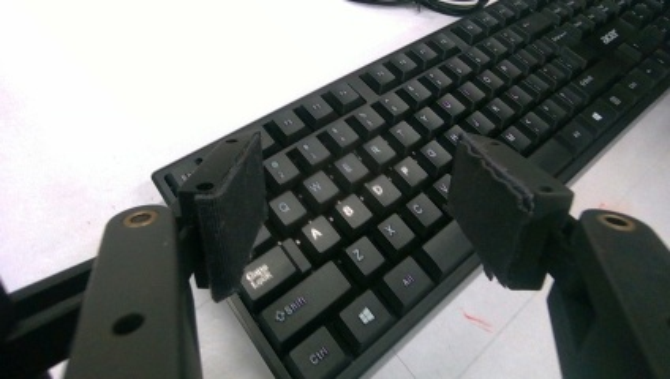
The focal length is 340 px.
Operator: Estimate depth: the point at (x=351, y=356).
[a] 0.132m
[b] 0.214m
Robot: [a]
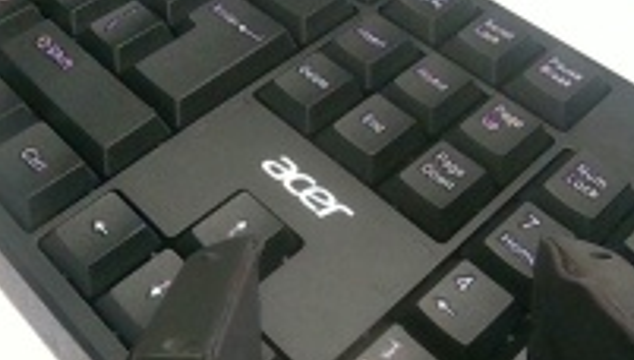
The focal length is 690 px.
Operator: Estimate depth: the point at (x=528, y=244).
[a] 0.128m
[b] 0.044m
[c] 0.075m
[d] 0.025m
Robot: [a]
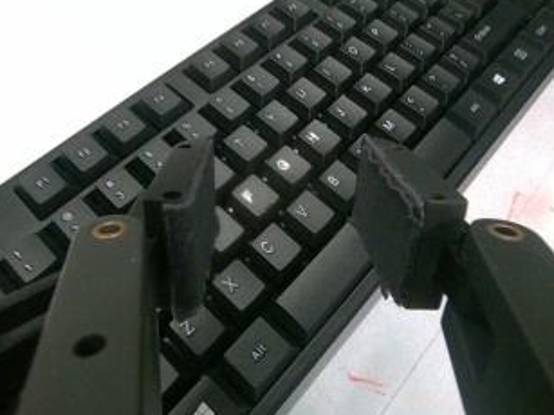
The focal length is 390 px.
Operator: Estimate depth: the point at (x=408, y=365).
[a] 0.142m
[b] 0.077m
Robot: [a]
